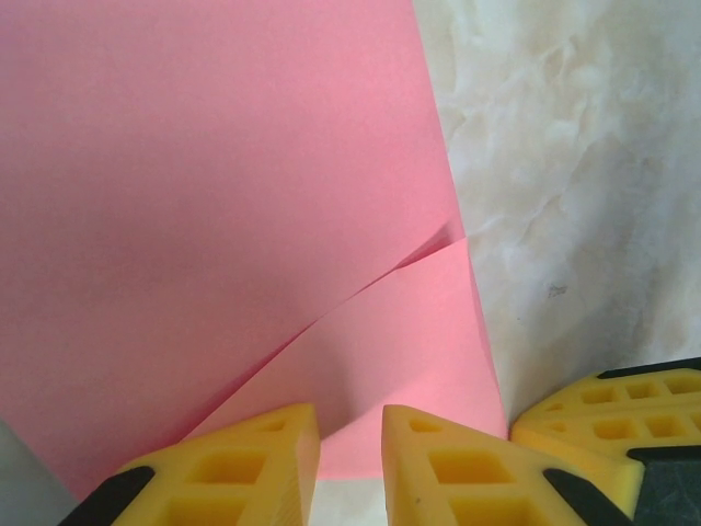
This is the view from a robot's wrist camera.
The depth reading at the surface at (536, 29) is 11.0 cm.
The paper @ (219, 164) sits 7.3 cm from the camera.
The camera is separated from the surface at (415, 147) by 9.6 cm.
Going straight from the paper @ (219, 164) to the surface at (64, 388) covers 4.3 cm.
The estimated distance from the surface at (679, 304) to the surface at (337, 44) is 21.2 cm.
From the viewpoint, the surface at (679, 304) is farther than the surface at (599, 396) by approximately 6.9 cm.
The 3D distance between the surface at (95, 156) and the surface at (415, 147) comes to 6.3 cm.
